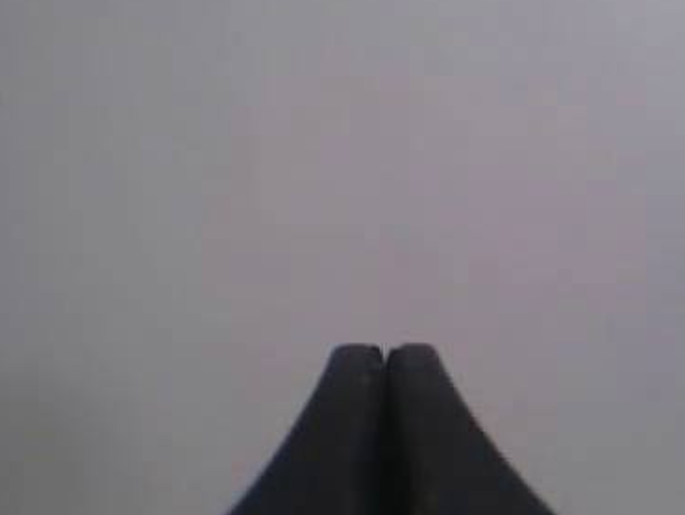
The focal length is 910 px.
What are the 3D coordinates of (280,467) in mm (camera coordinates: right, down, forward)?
(-6, 19, 89)

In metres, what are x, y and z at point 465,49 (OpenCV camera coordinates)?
(0.085, -0.143, 0.615)

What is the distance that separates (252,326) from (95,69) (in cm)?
20.6

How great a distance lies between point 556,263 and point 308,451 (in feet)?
1.914

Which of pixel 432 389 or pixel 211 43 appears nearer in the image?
pixel 432 389

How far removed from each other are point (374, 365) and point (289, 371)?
1.819 ft

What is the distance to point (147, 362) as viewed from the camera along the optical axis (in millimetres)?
653

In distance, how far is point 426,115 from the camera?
0.623m

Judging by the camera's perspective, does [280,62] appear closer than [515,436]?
Yes

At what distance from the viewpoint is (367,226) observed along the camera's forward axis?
63.8 cm

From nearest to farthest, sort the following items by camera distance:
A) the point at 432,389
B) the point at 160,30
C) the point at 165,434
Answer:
the point at 432,389
the point at 160,30
the point at 165,434

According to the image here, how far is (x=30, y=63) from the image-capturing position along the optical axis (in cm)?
60.4

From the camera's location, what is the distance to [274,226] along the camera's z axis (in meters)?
0.635

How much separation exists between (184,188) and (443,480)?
55.7 cm

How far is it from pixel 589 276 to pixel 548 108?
0.414ft

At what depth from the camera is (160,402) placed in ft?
2.165

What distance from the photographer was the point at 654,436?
68.6 cm

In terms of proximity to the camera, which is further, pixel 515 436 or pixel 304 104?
pixel 515 436

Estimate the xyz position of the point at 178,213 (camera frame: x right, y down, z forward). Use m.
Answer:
(-0.112, -0.030, 0.630)

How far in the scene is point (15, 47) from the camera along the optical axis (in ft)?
1.973

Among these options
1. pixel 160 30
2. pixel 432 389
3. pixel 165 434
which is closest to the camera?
pixel 432 389

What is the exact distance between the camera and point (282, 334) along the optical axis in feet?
2.145

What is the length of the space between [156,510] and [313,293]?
0.189 m
